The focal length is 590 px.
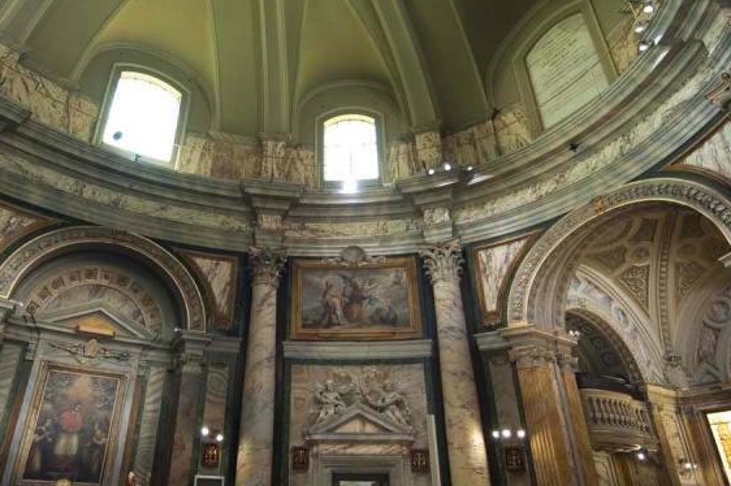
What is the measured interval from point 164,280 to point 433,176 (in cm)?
686

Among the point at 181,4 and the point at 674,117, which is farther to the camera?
the point at 181,4

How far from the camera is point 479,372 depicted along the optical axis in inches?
514

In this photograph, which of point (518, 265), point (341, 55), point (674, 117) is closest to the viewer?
point (674, 117)

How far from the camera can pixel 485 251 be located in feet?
46.4

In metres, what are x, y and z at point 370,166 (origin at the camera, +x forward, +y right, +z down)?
(16.45, 0.05, -2.10)

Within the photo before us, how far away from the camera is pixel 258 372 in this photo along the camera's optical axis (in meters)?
12.7

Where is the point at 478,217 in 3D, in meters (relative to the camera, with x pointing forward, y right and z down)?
(14.51, 2.58, -0.61)

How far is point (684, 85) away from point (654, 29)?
1.13 metres

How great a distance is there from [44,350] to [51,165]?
13.6 ft

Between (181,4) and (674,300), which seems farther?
(674,300)

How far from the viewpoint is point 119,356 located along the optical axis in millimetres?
12575

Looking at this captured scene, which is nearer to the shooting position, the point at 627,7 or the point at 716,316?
the point at 627,7

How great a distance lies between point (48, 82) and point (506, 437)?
1304 cm

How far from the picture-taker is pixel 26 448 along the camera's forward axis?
35.7 ft

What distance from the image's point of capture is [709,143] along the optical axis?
10.7 m

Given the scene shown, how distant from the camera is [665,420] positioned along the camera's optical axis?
58.3 feet

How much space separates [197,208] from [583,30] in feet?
33.2

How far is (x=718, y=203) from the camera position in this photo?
406 inches

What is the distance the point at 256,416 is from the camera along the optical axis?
1229cm

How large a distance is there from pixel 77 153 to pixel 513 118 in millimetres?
10665

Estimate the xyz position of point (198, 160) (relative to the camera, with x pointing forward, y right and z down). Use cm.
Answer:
(1535, -450, -221)

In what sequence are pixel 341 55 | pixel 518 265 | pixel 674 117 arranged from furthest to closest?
pixel 341 55
pixel 518 265
pixel 674 117
